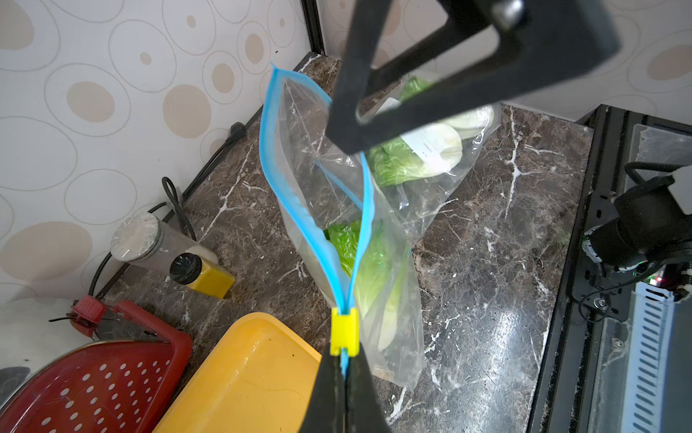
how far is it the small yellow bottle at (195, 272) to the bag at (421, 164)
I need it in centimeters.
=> 40.1
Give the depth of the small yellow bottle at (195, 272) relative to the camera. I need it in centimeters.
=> 36.1
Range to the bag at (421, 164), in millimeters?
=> 429
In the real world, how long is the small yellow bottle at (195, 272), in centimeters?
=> 10.3
